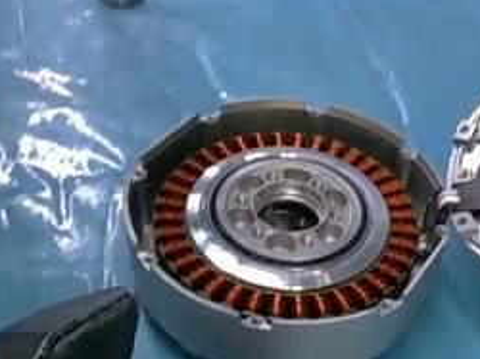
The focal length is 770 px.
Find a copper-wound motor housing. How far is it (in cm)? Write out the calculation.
Position in the image: (287, 254)
Edges: (129, 239), (444, 239)
Size in pixels = 444 − 129 = 315 px
Actual size ≈ 8.8 cm
Depth = focal length × actual size / size in pixels = 770 × 8.8 / 315 = 21.5 cm
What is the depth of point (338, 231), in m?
0.214
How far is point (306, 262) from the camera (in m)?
0.202
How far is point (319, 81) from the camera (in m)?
0.318
